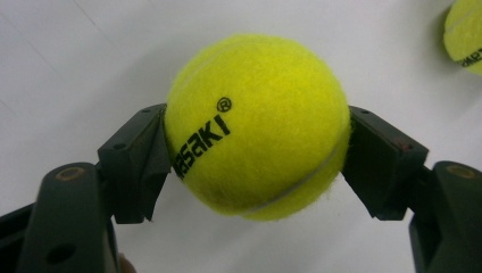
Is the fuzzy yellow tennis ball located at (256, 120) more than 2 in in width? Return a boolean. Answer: True
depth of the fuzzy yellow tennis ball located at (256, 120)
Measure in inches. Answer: 2.9 in or so.
